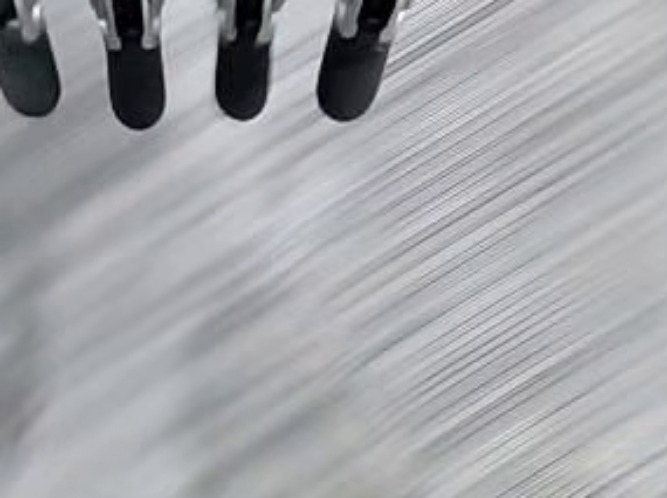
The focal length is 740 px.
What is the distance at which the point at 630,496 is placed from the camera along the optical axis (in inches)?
25.52

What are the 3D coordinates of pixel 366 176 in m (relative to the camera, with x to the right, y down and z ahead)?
(0.025, -0.060, 0.626)

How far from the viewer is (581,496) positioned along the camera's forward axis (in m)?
0.64

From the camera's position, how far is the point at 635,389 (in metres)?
0.65

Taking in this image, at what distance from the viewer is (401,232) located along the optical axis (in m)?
0.63

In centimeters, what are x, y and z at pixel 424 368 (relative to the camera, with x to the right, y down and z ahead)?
(7.1, 9.7, 62.5)

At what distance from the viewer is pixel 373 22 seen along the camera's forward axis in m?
0.15

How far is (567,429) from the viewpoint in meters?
0.64

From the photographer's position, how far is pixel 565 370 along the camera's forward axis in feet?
2.12

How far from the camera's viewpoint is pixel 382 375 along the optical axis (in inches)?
24.34

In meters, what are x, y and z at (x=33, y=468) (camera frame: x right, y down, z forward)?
(-0.237, 0.177, 0.556)

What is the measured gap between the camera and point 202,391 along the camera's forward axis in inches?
23.17
